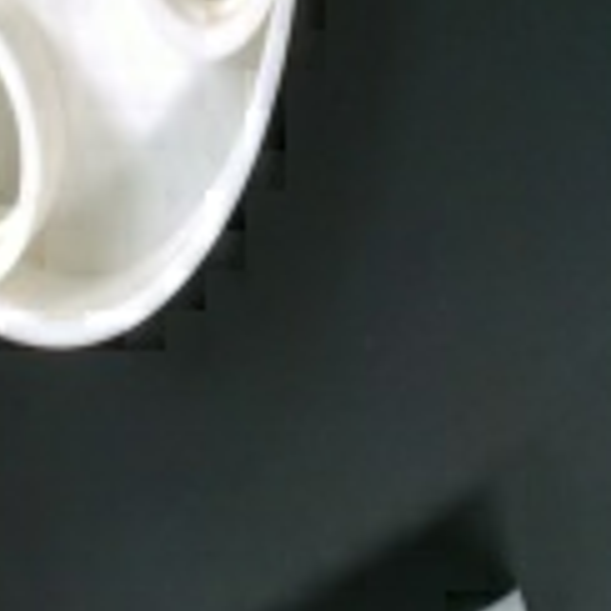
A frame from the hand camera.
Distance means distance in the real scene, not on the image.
point x=438, y=117 ↔ point x=443, y=297 distance - 1 inch
viewer distance to point x=443, y=297 - 7 inches
point x=313, y=207 distance to camera - 7 inches
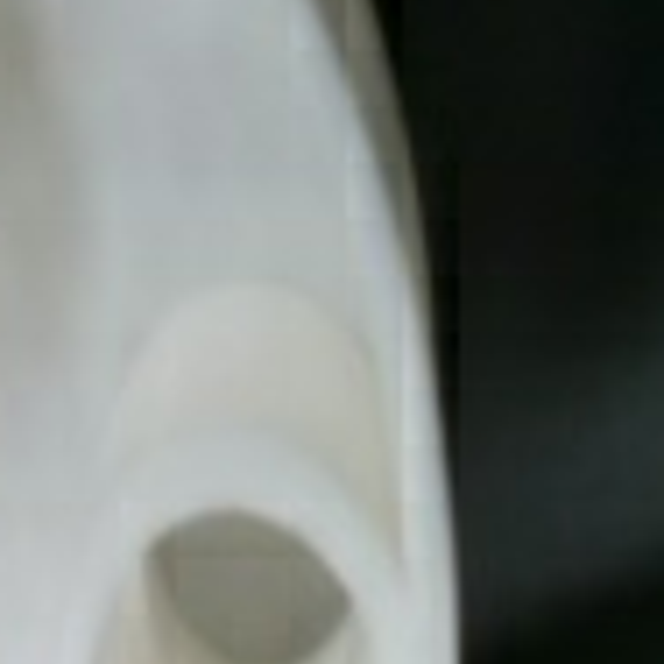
point x=194, y=427 ↔ point x=589, y=52 distance - 2 inches
viewer distance to point x=31, y=653 - 4 inches
point x=639, y=130 distance to camera - 4 inches
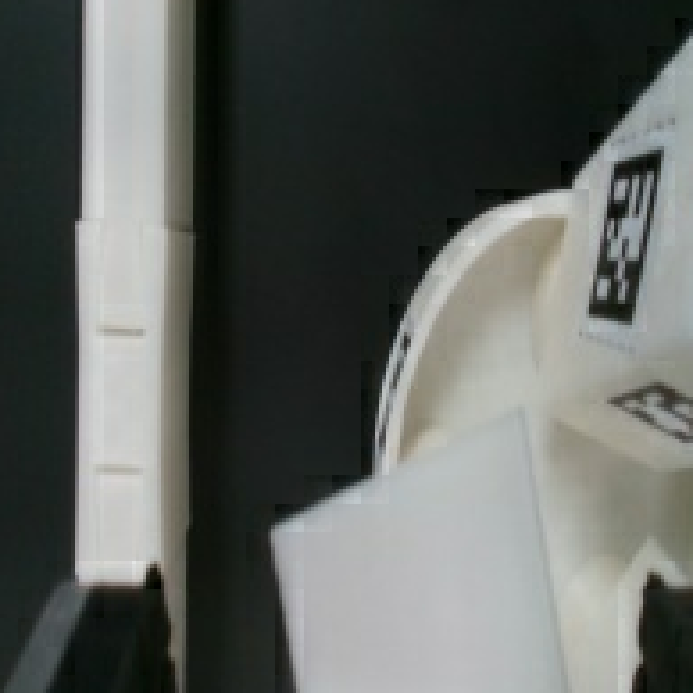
point x=584, y=459 ↔ point x=23, y=601 distance - 7 inches
viewer distance to point x=241, y=684 - 7 inches
point x=584, y=459 distance to camera - 7 inches
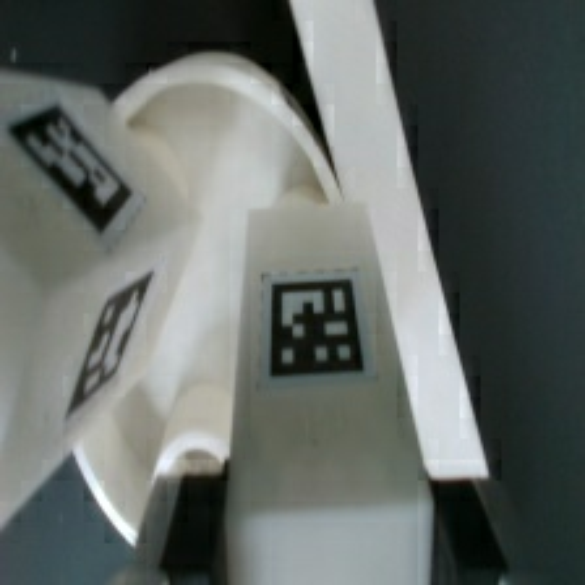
point x=385, y=241 ↔ point x=43, y=319 distance - 4 inches
viewer distance to point x=476, y=113 - 6 inches
point x=385, y=241 distance to camera - 5 inches
